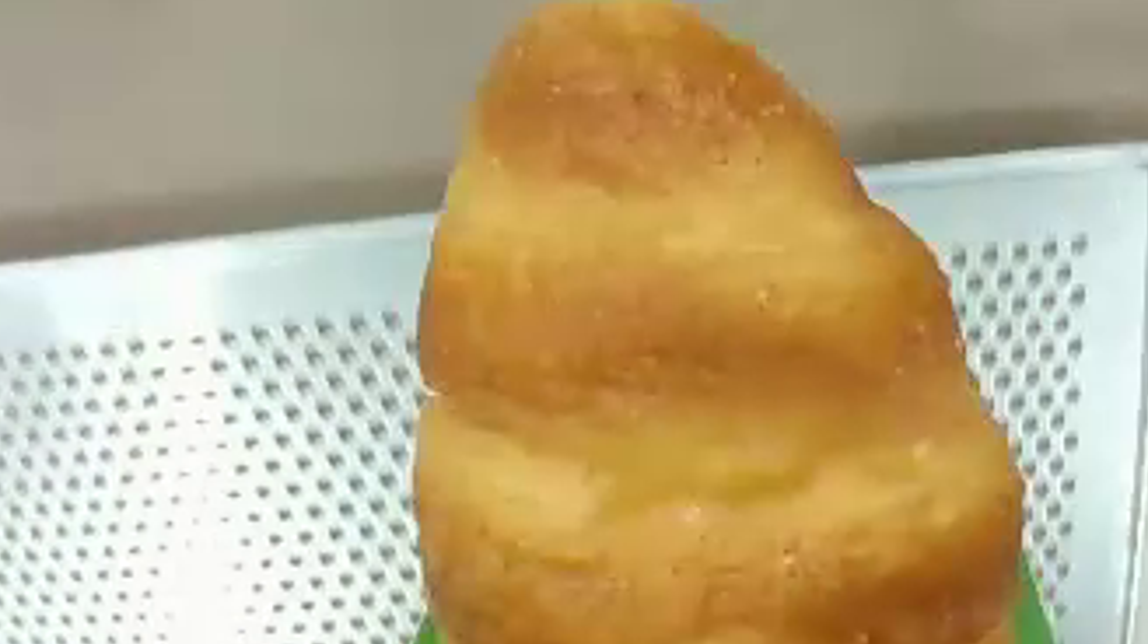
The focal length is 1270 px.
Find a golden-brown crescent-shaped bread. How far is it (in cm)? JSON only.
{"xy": [722, 495], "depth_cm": 9.3}
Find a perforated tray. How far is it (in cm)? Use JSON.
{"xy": [71, 509], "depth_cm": 29.6}
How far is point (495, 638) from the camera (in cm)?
9.8
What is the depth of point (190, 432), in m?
0.29
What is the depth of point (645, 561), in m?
0.09
